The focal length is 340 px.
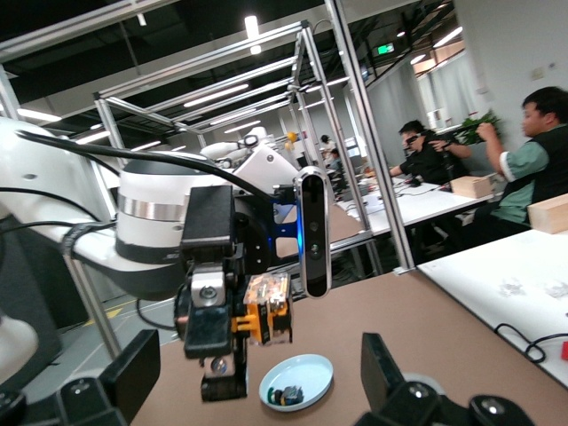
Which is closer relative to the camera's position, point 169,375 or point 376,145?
point 169,375

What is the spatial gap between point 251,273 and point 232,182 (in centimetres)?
9.1

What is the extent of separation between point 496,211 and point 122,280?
2.145 m

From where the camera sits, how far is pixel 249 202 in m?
0.328

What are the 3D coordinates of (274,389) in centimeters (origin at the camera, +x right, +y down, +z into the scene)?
(-2.8, 42.1, 82.4)

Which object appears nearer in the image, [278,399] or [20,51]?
[278,399]

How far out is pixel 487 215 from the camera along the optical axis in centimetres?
206.0

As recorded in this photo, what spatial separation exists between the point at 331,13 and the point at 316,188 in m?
1.076

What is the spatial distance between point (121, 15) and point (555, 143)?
211.7 cm

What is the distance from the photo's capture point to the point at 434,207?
2.134 meters

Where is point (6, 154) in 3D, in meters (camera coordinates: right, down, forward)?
(-0.312, -0.067, 0.380)

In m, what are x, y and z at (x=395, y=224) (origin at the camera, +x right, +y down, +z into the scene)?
(0.396, 0.035, 1.246)

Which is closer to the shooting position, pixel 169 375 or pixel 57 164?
pixel 57 164

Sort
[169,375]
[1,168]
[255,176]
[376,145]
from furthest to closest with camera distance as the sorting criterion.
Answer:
[376,145]
[169,375]
[1,168]
[255,176]

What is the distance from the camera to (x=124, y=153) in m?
0.286

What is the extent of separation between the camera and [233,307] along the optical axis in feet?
0.753

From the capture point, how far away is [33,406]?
4.15 inches

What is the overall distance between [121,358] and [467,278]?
3.777 ft

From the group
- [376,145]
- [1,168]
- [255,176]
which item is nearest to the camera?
[255,176]

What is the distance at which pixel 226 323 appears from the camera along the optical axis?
21.5 centimetres

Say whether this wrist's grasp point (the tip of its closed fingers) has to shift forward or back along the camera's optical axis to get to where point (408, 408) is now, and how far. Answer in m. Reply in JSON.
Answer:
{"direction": "back", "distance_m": 0.068}

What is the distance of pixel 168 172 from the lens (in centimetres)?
32.1

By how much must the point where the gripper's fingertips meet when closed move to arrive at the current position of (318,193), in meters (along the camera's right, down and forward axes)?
(0.039, -0.078, 0.135)

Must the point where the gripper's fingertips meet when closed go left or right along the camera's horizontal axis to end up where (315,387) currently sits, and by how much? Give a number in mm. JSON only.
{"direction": "right", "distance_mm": 79}

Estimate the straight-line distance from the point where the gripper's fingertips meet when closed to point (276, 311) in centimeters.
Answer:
6.4

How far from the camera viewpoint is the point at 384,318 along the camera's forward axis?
1.005 meters

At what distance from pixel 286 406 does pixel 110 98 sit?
1.803m
